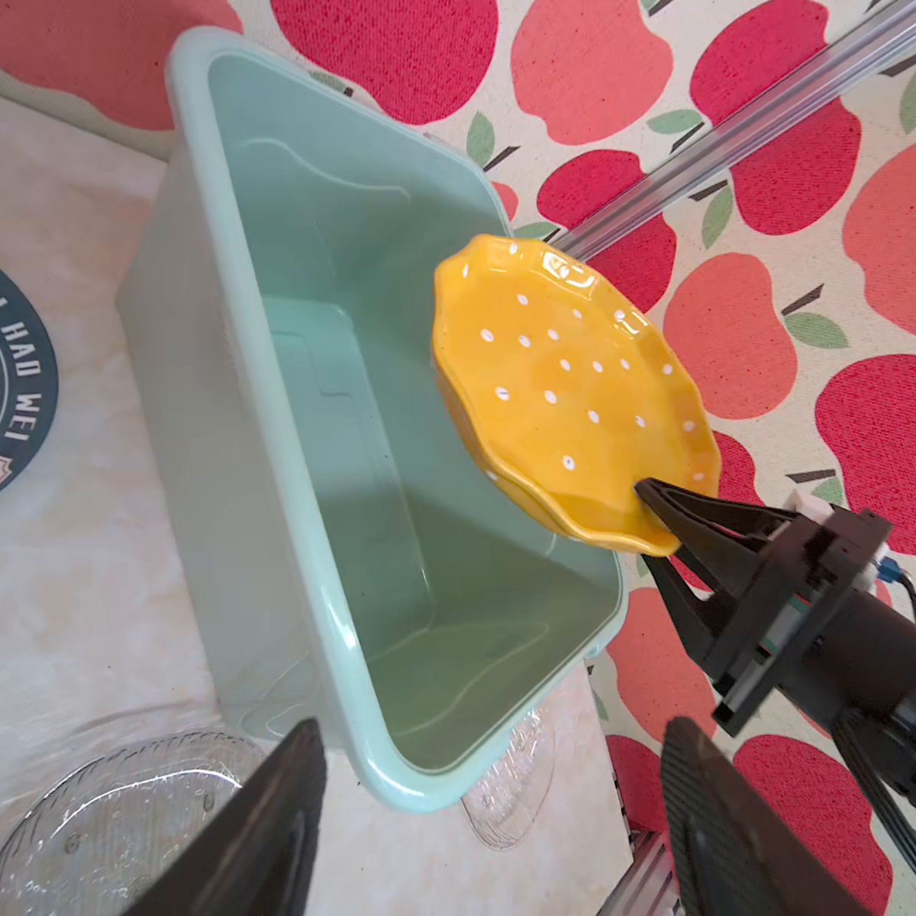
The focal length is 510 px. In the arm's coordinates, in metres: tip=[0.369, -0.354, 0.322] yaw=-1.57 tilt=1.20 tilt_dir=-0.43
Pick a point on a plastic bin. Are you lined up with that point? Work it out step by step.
Plastic bin: at (398, 612)
Where the gripper would land, going straight down: (68, 769)
Error right in the image ≈ 0.204 m
Error up in the image ≈ 0.114 m
Image right, in the arm's axes = (cos(yaw), sin(yaw)) = (cos(-1.57), sin(-1.57)) = (0.001, -1.000)
Image up, in the arm's axes = (-sin(yaw), cos(yaw)) = (1.000, 0.001)
Move = error right × image right + error up × image up = 0.204 × (0.001, -1.000) + 0.114 × (1.000, 0.001) = (0.114, -0.204) m
Goal = tip + move = (0.369, -0.354) + (0.114, -0.204) = (0.483, -0.558) m
Length of the move = √(0.114² + (-0.204)²) = 0.234 m
Lined up (within 0.02 m)? 0.234 ≥ 0.02, so no
